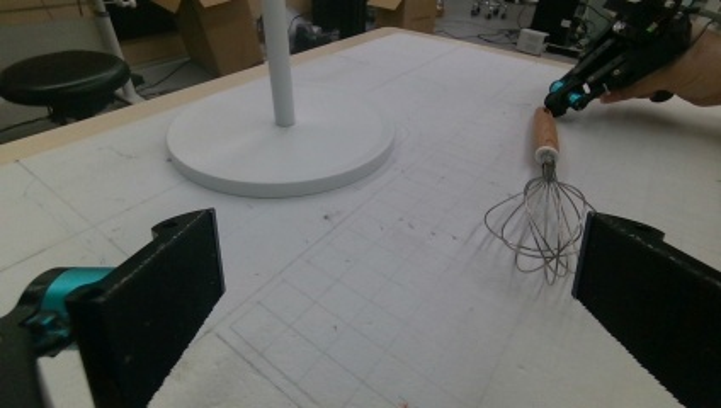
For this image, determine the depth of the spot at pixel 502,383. ~17.1 centimetres
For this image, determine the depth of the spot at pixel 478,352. ~18.3 centimetres
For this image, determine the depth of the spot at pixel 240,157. ~29.8 centimetres
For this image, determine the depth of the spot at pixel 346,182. ~29.1 centimetres
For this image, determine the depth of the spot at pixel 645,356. ~7.1 centimetres
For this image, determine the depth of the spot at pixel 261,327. ~18.9 centimetres
